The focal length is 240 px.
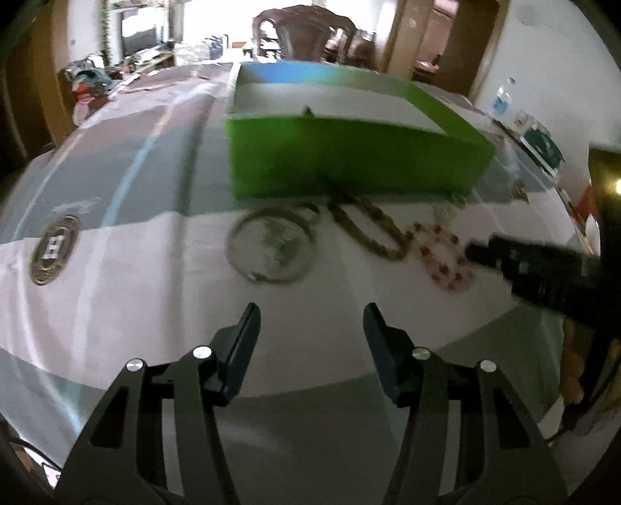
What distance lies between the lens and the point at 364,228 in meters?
0.19

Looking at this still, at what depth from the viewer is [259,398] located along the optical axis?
0.353 feet

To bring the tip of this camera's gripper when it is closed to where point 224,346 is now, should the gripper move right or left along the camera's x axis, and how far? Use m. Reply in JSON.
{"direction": "left", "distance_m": 0.032}

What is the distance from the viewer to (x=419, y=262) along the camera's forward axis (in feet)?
0.58

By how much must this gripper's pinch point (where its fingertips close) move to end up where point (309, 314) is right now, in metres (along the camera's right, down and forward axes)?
(0.000, 0.007, 0.011)

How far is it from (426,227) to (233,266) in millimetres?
168

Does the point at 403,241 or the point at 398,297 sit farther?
the point at 403,241

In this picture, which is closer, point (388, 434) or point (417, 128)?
point (388, 434)

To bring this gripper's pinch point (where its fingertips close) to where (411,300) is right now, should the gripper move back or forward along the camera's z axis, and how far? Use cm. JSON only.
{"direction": "forward", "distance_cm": 2.5}

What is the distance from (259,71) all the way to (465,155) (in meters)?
0.28

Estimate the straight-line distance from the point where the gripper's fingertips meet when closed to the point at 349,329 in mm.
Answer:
30

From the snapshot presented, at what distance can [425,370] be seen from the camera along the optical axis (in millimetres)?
64

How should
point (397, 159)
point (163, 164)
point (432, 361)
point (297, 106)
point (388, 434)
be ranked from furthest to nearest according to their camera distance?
point (297, 106) → point (163, 164) → point (397, 159) → point (388, 434) → point (432, 361)

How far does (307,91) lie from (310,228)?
0.23 meters

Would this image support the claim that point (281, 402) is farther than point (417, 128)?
No

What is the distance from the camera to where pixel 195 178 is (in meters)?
0.20

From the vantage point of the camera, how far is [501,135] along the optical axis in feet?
1.73

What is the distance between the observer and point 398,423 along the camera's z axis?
0.10 m

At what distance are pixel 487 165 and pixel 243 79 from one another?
33.2 centimetres

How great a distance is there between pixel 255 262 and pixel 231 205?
58 millimetres

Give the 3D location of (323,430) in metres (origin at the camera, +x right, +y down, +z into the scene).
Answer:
(0.007, 0.099, 0.100)

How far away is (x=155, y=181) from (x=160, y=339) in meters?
0.15

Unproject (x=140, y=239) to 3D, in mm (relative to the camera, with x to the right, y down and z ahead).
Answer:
(-132, -5, 152)

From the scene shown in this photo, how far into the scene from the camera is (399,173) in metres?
0.20

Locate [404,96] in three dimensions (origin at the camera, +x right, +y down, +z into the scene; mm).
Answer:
(160, -254, 327)

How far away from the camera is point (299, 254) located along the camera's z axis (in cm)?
16.6

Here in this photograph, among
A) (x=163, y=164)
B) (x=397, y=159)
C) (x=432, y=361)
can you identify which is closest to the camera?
(x=432, y=361)
